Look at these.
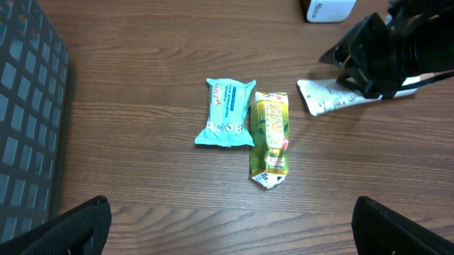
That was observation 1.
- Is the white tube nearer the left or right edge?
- Right
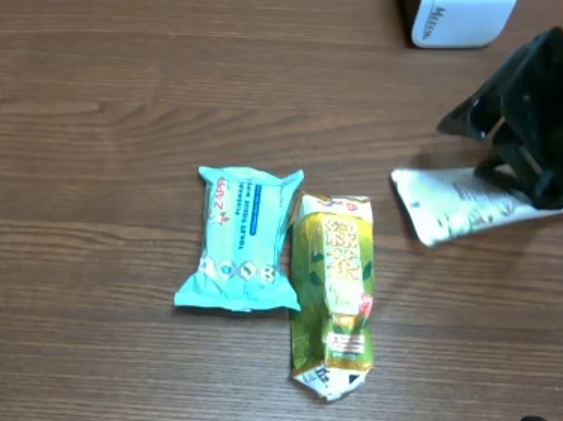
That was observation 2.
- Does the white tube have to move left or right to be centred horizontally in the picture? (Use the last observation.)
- Left
